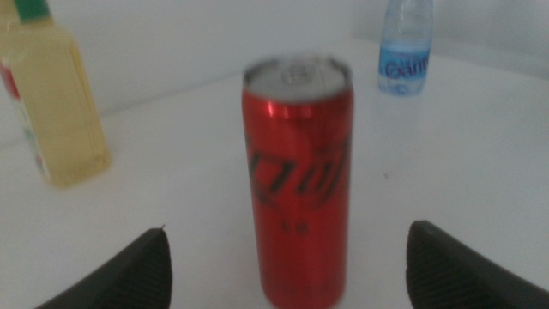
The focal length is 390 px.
The Euclidean distance from the gripper fingertips to the yellow bottle is 0.296 m.
The left/right displacement of the can relative to the tool tip is 0.008 m to the right.
In the pointing direction, the distance still to close between the jaws and the can is 0.070 m.
